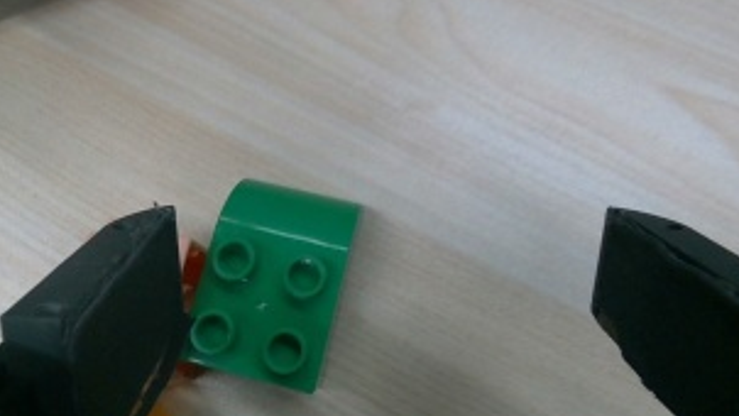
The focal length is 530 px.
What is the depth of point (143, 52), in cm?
16.0
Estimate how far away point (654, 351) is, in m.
0.081
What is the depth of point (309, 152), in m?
0.149
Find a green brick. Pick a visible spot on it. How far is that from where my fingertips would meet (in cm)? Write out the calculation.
Where the fingertips would meet: pixel (383, 229), depth ≈ 11.2 cm
Green brick: pixel (272, 285), depth ≈ 11.9 cm
Forward = object depth - fingertip depth = 11.9 - 11.2 = 0.7 cm
Right of the fingertips ≈ -2.4 cm
Down from the fingertips ≈ 1.3 cm
Distance = √(forward² + right² + down²) = √(0.7² + (-2.4)² + 1.3²) = 2.8 cm
